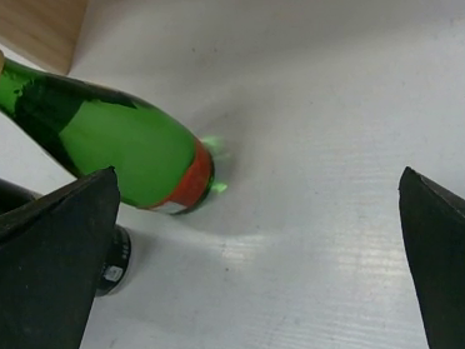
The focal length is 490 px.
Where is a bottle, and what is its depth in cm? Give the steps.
Position in the image: (93, 128)
Endpoints: (57, 160), (97, 86)
Apparent span = sqrt((97 - 57)**2 + (160 - 86)**2) = 84 px
Actual span ~ 4.7 cm
Depth = focal length * actual span / apparent span = 490 * 4.7 / 84 = 27.4 cm
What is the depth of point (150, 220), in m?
0.381
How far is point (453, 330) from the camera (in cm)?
10.4
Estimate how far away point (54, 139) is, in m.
0.268
